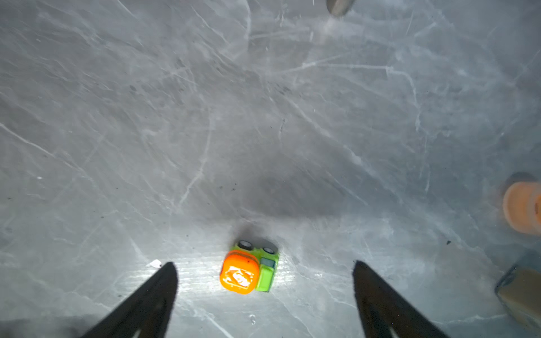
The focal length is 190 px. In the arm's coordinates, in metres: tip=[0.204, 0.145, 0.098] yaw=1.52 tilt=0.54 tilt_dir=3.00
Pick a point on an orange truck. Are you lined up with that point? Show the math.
Orange truck: pixel (248, 273)
Where the gripper would land: (260, 227)
Gap right in the picture ~ -0.010 m
Gap up in the picture ~ -0.025 m
Picture right, in the arm's axes = (cos(yaw), sin(yaw)) = (cos(1.52), sin(1.52)) = (0.051, 0.999)
Picture up, in the arm's axes = (-sin(yaw), cos(yaw)) = (-0.999, 0.051)
Move = gap right * picture right + gap up * picture up = -0.010 * (0.051, 0.999) + (-0.025) * (-0.999, 0.051) = (0.024, -0.011) m
Goal = tip + move = (0.204, 0.145) + (0.024, -0.011) = (0.228, 0.134) m
Distance to move = sqrt(0.024**2 + (-0.011)**2) = 0.026 m
Lined up (within 0.02 m)? 0.026 >= 0.02, so no
